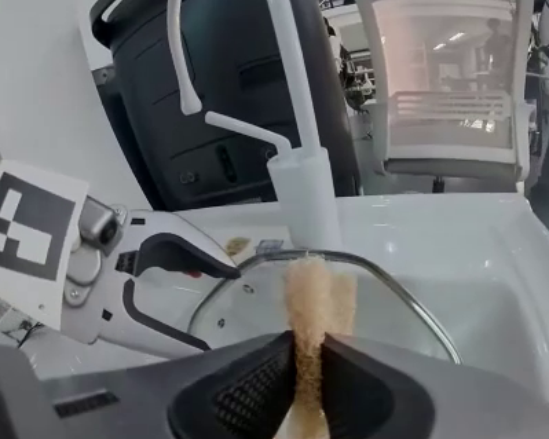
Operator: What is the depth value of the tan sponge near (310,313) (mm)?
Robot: Its depth is about 92 mm.
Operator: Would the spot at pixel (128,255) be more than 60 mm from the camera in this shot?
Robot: Yes
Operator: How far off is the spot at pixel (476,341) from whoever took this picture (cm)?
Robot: I'd estimate 12.8 cm.
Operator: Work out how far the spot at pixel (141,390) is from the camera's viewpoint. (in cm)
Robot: 4.5 cm from the camera.
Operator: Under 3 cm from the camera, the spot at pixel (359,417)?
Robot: No
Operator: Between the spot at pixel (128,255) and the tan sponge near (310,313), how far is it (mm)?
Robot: Straight line: 145 mm.
